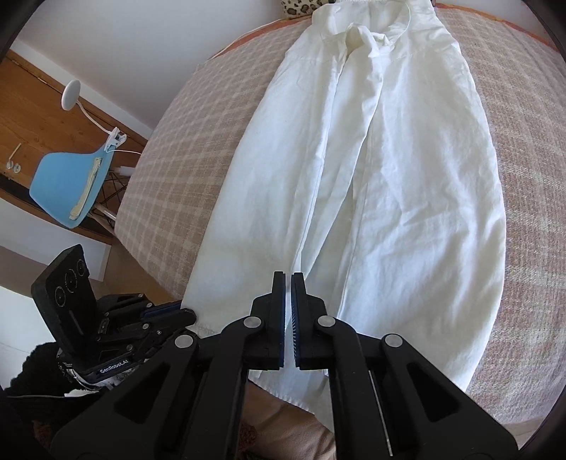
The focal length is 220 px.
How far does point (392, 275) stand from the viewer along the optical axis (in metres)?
0.11

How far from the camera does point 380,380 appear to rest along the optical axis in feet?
0.19

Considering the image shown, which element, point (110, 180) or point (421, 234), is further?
point (110, 180)

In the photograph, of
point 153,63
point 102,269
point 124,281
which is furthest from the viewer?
point 102,269

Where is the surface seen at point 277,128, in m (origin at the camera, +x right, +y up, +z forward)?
(-0.006, 0.091, 0.193)

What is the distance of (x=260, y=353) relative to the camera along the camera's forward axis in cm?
6.7

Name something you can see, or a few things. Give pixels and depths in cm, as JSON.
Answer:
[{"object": "white shirt", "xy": [371, 184], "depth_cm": 13.9}]

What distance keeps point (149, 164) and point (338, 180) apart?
442 millimetres

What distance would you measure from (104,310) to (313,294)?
20.2cm

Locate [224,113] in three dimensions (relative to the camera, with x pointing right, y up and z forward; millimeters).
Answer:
(-93, 170, 298)

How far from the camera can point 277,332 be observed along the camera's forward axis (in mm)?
77

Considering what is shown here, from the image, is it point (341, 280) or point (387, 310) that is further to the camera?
point (341, 280)

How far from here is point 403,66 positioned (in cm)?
15.6

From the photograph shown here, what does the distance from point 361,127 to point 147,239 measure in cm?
33.0

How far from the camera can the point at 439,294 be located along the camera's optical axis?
96 mm

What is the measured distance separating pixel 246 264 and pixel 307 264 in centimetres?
5.0

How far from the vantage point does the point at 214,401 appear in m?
0.04

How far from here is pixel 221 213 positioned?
7.43 inches
